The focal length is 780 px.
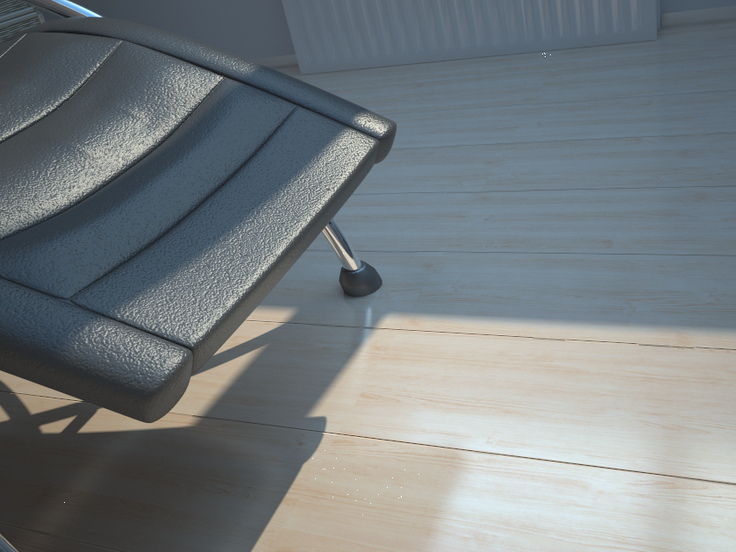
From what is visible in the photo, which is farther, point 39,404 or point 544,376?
point 39,404

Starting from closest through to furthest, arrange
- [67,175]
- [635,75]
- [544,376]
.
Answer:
[67,175] < [544,376] < [635,75]

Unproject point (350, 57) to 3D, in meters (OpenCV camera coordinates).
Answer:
(-0.06, -0.75, 2.67)

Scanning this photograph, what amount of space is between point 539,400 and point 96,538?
0.62 metres

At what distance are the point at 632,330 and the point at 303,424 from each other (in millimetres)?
508

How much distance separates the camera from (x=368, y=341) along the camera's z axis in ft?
4.20

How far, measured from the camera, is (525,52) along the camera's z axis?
2424mm

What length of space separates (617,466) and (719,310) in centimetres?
35

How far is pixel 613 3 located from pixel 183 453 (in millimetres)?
1816

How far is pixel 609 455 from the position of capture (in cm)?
96

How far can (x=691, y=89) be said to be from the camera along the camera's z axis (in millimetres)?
1889

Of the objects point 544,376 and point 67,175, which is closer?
point 67,175

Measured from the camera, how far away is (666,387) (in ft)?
3.40

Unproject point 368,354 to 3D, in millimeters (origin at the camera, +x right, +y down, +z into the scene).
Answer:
(0, 127, 1249)

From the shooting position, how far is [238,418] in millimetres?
1183

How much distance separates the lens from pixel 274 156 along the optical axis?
1.03 metres

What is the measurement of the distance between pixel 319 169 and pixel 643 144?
96 centimetres

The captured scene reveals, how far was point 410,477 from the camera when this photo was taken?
1.00 m

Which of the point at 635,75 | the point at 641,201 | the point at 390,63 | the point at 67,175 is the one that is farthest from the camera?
the point at 390,63

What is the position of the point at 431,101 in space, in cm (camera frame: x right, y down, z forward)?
(18, -50, 223)

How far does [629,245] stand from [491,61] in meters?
1.24

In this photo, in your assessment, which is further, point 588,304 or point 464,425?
point 588,304

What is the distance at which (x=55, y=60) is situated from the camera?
45.1 inches
